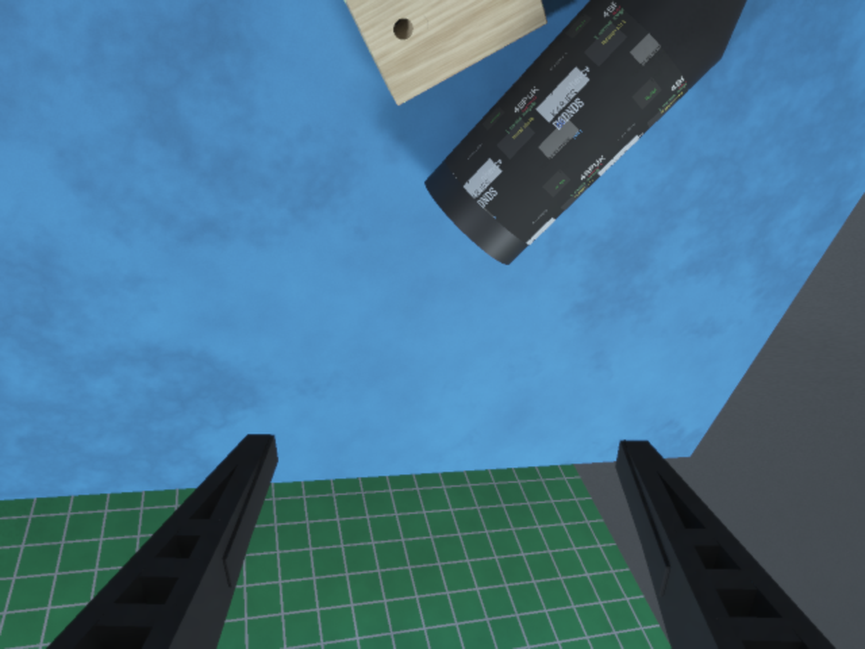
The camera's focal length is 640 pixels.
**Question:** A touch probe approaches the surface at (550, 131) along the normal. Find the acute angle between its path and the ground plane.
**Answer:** 54°

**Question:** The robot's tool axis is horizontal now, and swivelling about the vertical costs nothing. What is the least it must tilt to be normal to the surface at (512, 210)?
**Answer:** 78°

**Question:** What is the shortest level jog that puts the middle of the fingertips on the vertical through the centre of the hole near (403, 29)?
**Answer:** 1.7 in

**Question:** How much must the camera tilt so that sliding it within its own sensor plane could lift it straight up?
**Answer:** 49°

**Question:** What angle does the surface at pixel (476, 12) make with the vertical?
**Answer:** 90°

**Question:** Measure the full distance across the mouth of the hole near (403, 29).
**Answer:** 0.3 in

